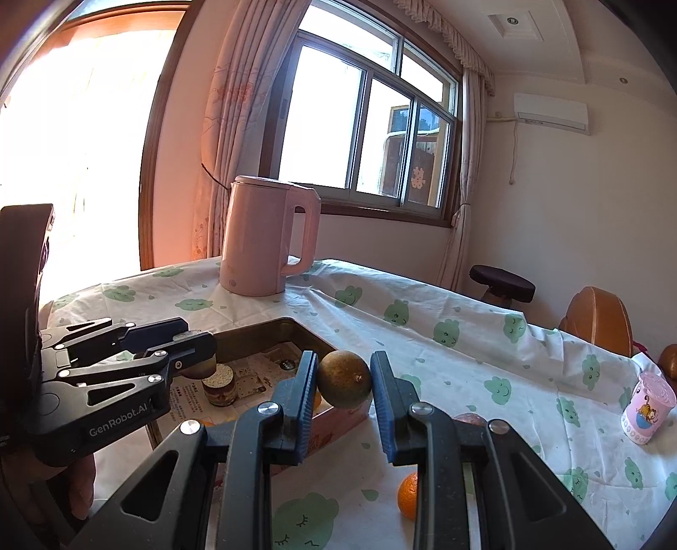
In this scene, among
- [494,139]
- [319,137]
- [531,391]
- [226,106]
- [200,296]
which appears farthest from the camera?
[494,139]

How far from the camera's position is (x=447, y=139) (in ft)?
6.318

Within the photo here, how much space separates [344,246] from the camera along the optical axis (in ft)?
5.056

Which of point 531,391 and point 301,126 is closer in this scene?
point 531,391

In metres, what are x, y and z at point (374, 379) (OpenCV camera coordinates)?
(0.014, 0.038, 0.106)

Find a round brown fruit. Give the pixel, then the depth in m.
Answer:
(344, 379), 0.105 m

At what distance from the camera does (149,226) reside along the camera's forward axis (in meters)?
0.847

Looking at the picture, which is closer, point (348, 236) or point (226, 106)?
point (226, 106)

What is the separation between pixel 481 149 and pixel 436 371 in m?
2.434

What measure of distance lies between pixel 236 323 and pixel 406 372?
0.250 meters

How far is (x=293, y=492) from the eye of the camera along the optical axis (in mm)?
148

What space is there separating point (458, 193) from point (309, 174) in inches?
58.59

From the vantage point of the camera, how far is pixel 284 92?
96.2cm

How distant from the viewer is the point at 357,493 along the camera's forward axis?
155mm

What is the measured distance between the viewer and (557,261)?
1707mm

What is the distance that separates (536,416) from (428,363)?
0.175 meters

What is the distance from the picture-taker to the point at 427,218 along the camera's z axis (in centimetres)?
196.5

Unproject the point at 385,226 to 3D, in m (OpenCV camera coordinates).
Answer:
(0.299, -0.439, 1.708)
